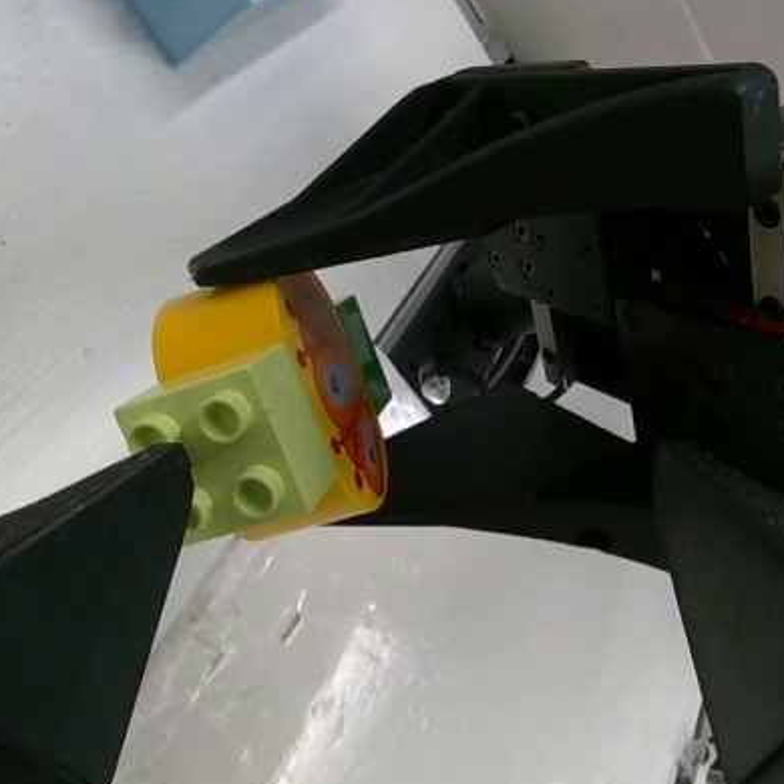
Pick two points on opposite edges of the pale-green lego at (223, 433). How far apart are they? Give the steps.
Actual span ≈ 3.0 cm
Edge pixels: (203, 373), (255, 523)
Apparent span = √((255 − 203)² + (523 − 373)²) = 159 px
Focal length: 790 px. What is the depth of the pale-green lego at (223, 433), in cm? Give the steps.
Depth = focal length × actual span / apparent span = 790 × 3.0 / 159 = 14.9 cm
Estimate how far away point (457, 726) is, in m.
0.491
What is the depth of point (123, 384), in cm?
37.5
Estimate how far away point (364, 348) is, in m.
0.209
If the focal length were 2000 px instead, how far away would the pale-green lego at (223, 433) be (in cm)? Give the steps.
Depth = focal length × actual span / apparent span = 2000 × 3.0 / 159 = 37.7 cm
